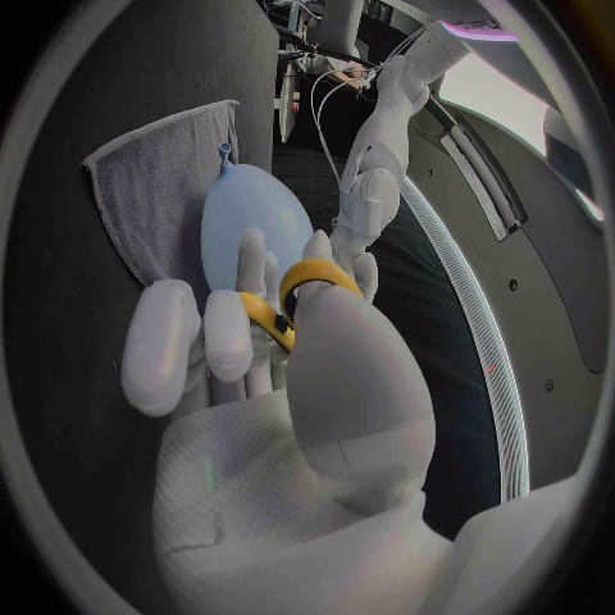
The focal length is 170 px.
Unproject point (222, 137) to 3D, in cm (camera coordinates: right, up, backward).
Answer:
(-13.2, 22.3, -21.1)

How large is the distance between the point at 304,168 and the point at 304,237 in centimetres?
190.2

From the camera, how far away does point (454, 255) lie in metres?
1.19

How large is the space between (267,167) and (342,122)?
204.5cm

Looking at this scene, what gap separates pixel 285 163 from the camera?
171.0 cm

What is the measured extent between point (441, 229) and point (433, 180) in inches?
19.70

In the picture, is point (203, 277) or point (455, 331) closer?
point (203, 277)

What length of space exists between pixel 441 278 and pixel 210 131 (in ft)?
5.67

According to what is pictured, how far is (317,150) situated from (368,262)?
8.347 ft

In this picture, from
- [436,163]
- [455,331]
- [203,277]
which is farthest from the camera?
[436,163]

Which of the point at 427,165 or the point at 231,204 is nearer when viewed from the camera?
the point at 231,204

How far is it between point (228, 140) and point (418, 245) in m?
1.70

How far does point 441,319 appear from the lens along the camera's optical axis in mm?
1031

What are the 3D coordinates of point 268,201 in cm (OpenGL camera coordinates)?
(-3.9, 9.6, -17.9)

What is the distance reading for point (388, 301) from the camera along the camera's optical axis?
3.348ft

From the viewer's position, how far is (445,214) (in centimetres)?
126.2

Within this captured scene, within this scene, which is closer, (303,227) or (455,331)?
(303,227)

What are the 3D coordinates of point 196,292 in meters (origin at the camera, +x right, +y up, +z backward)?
(-0.155, 0.017, -0.223)

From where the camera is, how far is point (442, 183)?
4.123 ft

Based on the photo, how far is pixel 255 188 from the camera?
0.17 m

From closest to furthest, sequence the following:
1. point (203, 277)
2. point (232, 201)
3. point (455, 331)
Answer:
point (232, 201)
point (203, 277)
point (455, 331)

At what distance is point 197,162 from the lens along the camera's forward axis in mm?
169

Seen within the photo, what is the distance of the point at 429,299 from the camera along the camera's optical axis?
109.9 centimetres
